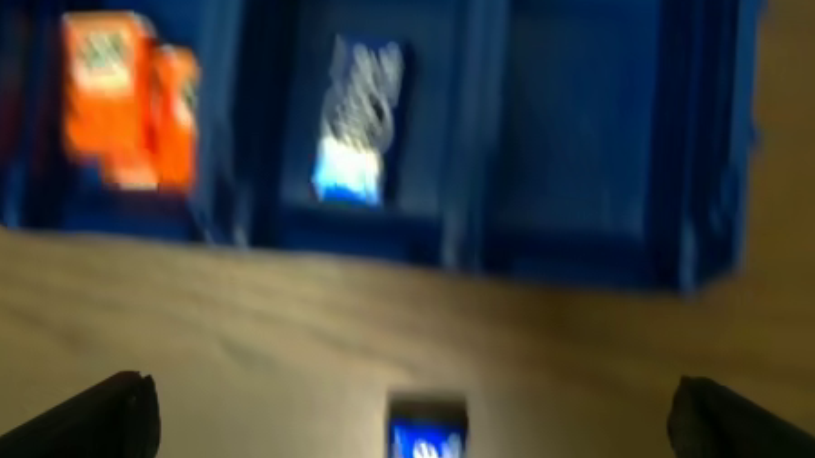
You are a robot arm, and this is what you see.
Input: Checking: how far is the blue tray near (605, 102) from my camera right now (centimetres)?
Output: approximately 29.6 cm
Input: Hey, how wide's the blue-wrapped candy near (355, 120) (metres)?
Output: approximately 0.037 m
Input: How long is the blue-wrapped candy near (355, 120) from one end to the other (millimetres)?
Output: approximately 73 mm
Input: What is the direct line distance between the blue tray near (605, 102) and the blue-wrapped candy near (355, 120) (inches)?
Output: approximately 4.9 in
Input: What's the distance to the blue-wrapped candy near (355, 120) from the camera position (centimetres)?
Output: approximately 28.2 cm
